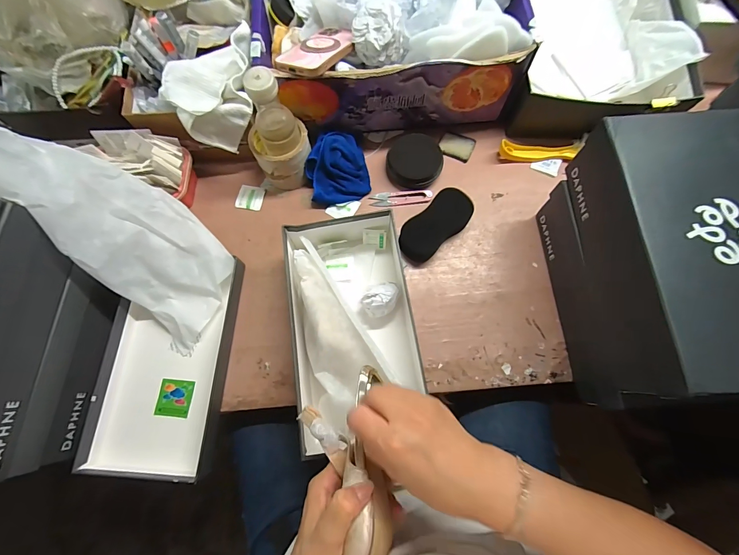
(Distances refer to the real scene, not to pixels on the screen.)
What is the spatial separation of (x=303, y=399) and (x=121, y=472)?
0.859ft

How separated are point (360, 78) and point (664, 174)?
379 millimetres

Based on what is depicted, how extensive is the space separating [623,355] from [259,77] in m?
0.531

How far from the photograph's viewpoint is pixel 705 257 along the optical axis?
1.050ft

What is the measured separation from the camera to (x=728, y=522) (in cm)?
99.1

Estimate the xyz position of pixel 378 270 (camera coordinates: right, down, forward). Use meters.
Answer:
(0.015, -0.010, 0.532)

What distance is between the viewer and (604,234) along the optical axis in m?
0.391

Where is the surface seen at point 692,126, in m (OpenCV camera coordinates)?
(0.343, -0.160, 0.357)

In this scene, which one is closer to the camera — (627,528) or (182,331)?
(627,528)

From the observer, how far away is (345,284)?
0.524m

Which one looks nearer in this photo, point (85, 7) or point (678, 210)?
point (678, 210)

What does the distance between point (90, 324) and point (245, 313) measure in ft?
0.687

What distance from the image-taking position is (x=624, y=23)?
1.864 ft

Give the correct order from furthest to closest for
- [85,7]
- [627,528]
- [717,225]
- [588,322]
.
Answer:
[85,7], [588,322], [717,225], [627,528]

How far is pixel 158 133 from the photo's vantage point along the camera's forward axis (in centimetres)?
53.9

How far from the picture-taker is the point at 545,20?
1.966ft

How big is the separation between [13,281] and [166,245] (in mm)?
158

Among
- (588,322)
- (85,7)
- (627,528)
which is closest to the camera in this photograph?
(627,528)

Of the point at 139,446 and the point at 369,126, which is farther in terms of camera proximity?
the point at 369,126

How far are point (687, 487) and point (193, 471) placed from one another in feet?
4.976

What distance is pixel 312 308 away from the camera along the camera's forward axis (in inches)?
16.97

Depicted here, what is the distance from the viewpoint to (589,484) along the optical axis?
33.18 inches

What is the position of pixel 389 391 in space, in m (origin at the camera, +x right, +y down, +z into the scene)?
(0.017, 0.098, 0.289)
